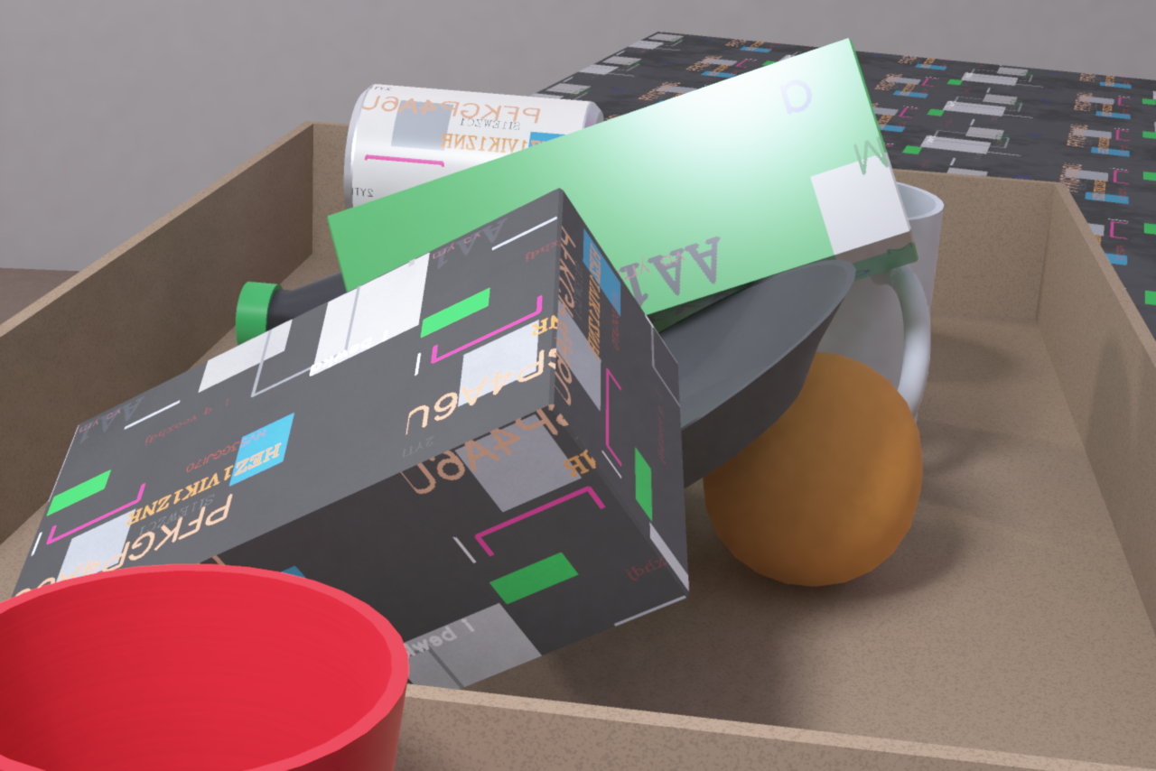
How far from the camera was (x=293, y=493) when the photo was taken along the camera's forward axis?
418 millimetres

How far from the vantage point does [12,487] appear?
0.622m

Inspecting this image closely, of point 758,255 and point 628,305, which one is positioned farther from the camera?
point 758,255

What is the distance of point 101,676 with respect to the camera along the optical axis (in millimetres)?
355

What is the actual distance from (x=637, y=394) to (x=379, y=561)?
0.078 metres

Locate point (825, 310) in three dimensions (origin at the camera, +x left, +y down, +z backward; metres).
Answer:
(-0.077, -0.023, -0.561)

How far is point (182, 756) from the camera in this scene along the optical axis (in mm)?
365

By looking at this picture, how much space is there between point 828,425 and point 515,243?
167 mm

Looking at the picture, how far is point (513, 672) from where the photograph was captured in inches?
21.72

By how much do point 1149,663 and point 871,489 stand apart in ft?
0.345

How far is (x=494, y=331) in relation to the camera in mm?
425

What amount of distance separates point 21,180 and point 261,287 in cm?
242.0

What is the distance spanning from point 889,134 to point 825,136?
2.744 feet

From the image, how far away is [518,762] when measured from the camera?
15.35 inches

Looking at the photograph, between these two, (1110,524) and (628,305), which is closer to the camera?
(628,305)

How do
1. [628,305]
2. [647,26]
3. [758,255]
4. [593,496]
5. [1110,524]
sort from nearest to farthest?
[593,496] → [628,305] → [758,255] → [1110,524] → [647,26]

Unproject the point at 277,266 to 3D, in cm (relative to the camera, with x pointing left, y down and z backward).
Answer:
(15.3, -6.1, -92.4)

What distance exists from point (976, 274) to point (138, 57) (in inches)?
89.78

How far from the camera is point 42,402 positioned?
2.103ft

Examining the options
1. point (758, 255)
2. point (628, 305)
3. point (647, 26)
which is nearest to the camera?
point (628, 305)

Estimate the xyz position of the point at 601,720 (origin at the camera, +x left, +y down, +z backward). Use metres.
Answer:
(-0.005, 0.071, -0.384)

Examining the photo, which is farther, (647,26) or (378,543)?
(647,26)

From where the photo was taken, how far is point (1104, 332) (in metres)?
0.745
